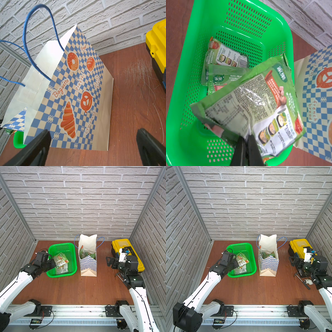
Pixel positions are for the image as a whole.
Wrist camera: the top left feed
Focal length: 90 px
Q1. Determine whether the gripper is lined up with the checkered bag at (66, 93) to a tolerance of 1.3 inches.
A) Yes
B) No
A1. B

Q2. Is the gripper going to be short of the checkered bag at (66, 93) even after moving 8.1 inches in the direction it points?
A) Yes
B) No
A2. B

